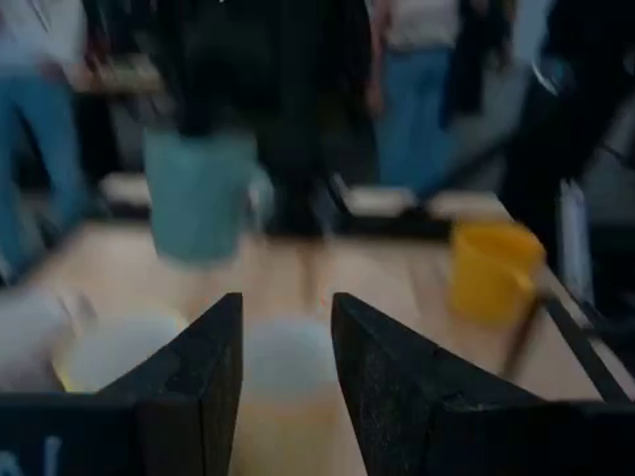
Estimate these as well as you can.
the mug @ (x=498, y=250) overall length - 12.0 cm
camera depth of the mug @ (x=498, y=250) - 50.8 cm
